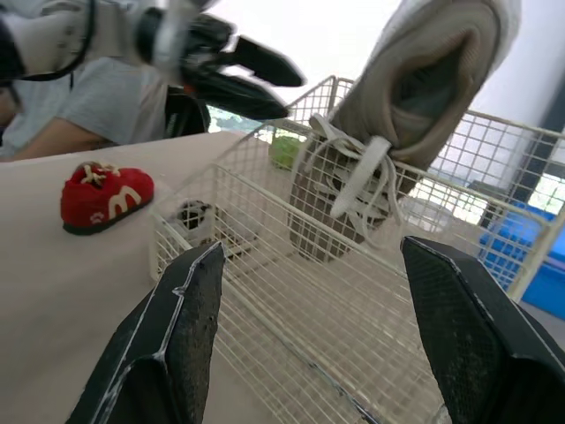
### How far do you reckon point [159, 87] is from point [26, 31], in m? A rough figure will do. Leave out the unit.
0.62

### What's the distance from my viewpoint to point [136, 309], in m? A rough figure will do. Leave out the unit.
0.07

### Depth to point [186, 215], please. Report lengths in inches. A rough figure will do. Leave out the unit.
15

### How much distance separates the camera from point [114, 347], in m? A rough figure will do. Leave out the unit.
0.06

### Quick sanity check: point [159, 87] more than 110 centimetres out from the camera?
No.

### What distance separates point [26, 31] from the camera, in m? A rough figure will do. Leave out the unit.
0.26

